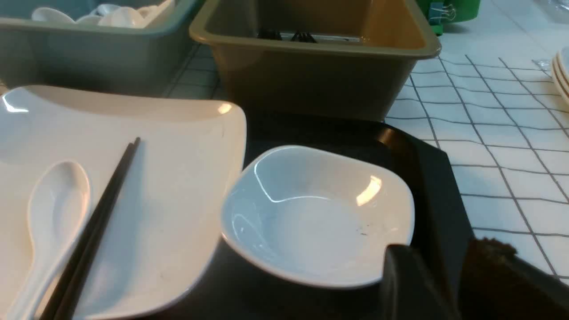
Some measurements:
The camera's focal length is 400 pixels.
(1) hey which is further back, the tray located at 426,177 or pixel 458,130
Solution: pixel 458,130
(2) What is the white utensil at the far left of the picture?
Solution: A spoon
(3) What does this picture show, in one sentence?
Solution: It shows white tableware, including a bowl and a large plate or tray with utensils on it, laid out in front of two plastic bins, with dark gripper parts at the bottom edge.
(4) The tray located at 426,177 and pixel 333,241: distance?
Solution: 9.6 cm
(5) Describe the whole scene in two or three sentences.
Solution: A white bowl sits on a black surface in the middle, next to a large white plate or tray holding a white spoon and dark chopsticks. Behind them are a brownish bin and a grey-green bin with white items inside. To the right is a white surface with a dark grid pattern, with part of some white dishware at the edge, and dark gripper parts show at the bottom.
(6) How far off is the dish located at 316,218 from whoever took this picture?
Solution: 31.3 cm
